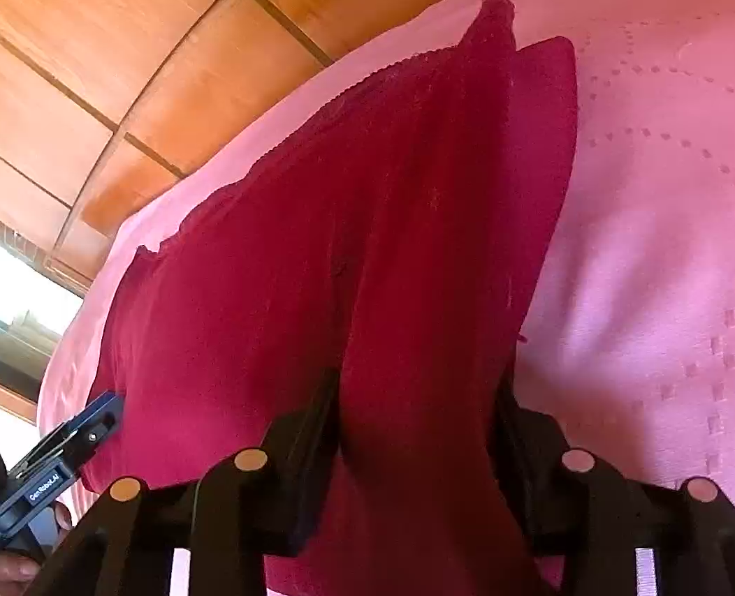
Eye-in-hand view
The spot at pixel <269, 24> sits 43.4 centimetres from the camera.
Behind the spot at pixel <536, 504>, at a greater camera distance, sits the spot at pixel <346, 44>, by 38.0 centimetres.
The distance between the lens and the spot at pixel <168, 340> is 22.7 centimetres.
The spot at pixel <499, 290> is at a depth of 10.7 centimetres.
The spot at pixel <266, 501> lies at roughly 7.5 centimetres from the camera.
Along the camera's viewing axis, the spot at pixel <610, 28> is 15.1 centimetres out.
